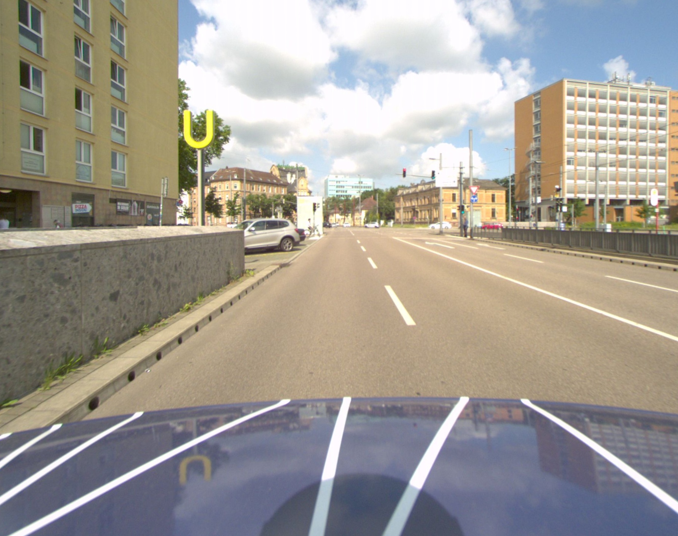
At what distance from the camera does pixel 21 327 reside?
10.0 ft

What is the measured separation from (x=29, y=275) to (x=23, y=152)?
16.9 m

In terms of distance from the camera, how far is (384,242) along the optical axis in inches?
908

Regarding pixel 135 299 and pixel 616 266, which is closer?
pixel 135 299

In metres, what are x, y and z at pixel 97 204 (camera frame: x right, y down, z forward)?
(-13.48, -3.64, 19.55)

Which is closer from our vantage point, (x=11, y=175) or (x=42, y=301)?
(x=42, y=301)

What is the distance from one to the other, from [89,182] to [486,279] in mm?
20553

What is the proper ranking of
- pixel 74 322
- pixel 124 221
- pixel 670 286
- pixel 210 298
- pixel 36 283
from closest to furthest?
pixel 36 283, pixel 74 322, pixel 210 298, pixel 670 286, pixel 124 221

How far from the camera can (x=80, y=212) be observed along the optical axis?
18430 millimetres

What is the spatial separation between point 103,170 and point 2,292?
20699 mm

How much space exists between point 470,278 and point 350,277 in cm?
330

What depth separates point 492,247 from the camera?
66.5ft

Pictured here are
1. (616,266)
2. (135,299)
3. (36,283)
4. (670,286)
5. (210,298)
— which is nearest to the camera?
(36,283)

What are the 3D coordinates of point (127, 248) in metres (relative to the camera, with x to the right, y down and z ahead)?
(-2.79, -0.28, 4.68)

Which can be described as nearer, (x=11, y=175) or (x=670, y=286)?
(x=670, y=286)

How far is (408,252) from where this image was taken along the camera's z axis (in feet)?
53.5

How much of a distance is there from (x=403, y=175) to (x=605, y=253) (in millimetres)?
19745

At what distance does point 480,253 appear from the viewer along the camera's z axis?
1592 centimetres

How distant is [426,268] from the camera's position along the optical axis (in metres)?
11.4

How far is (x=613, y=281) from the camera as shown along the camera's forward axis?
8.97 metres

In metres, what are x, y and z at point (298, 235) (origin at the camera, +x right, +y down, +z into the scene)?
(-1.99, -1.69, 17.55)

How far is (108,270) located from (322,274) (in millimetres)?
7160

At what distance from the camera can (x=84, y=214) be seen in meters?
18.9
